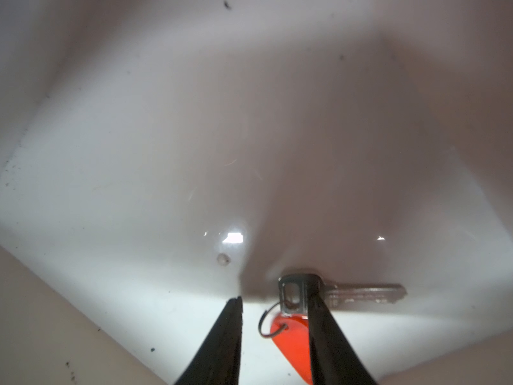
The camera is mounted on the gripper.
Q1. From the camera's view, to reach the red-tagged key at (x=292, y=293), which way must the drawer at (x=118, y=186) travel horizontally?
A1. Right.

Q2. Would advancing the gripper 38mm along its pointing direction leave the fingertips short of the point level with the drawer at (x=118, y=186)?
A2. No.

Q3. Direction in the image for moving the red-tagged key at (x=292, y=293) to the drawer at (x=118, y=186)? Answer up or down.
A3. Up.

